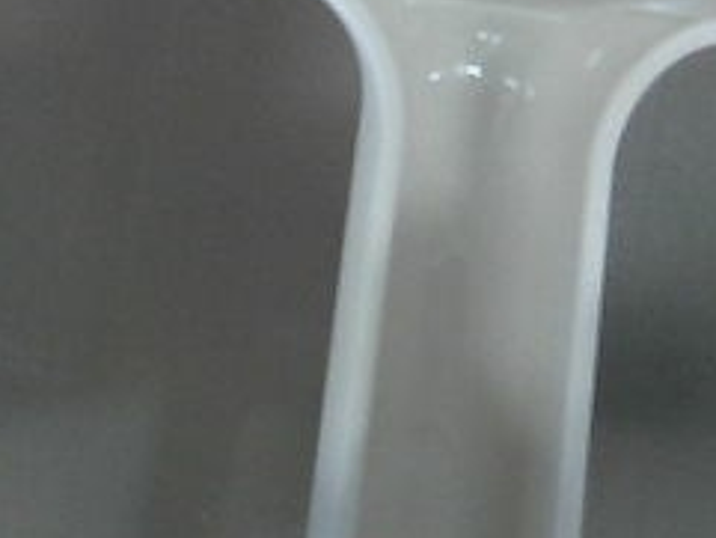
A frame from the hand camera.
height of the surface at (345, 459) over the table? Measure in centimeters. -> approx. 7.4 cm
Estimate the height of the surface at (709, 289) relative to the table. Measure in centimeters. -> approx. 0.0 cm
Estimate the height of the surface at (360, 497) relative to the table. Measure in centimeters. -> approx. 7.3 cm
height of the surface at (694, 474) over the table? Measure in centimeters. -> approx. 0.0 cm
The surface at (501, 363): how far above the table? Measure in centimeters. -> approx. 6.5 cm
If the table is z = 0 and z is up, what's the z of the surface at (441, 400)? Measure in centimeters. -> approx. 6.7 cm
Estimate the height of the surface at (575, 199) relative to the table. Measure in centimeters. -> approx. 5.9 cm
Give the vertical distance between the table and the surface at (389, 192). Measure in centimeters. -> approx. 6.5 cm
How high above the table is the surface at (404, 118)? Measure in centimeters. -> approx. 6.2 cm
